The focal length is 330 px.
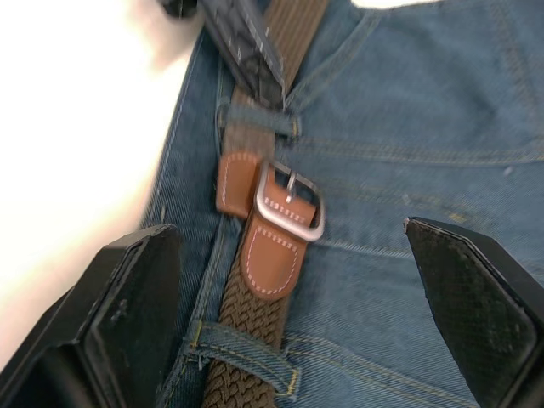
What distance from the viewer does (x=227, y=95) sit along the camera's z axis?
0.653 feet

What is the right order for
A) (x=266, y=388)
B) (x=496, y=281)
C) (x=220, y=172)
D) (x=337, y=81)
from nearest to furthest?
(x=496, y=281) < (x=266, y=388) < (x=220, y=172) < (x=337, y=81)

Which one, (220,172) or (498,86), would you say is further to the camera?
(498,86)

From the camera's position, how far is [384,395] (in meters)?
0.15

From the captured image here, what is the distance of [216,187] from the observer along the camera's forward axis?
17.4 centimetres

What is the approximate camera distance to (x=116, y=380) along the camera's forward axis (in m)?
0.06

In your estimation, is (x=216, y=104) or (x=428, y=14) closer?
(x=216, y=104)

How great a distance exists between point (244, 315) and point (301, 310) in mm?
37

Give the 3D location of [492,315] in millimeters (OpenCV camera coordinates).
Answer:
(43, 23, 65)

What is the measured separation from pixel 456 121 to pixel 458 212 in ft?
0.23

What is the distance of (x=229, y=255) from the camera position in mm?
158

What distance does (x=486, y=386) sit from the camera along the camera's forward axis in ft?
0.22

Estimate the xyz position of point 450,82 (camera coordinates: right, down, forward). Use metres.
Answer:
(0.131, -0.087, 0.246)

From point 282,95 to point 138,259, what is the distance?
0.16m

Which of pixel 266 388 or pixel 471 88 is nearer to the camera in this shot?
pixel 266 388

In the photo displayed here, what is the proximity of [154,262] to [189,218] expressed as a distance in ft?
0.29

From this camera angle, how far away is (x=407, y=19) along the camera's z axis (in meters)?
0.27

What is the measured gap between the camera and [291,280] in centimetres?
15.5

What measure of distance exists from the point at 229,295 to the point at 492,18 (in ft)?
0.97

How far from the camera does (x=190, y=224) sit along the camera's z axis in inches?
6.42

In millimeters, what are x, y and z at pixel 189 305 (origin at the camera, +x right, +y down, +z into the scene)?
(-35, 46, 146)

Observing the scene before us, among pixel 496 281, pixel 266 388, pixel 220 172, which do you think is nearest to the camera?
pixel 496 281

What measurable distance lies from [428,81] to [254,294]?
0.20 m
